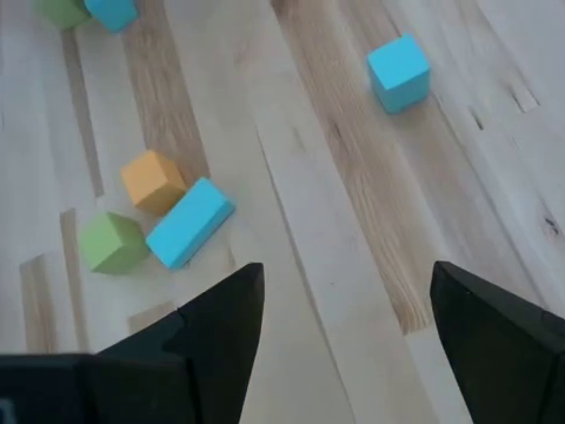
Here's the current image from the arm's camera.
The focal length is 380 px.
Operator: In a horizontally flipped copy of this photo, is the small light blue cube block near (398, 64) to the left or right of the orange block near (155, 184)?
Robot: left
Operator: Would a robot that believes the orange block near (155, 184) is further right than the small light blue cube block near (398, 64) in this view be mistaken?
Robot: yes
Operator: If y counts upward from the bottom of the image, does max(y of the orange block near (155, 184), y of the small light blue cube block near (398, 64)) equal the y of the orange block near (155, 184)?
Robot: no
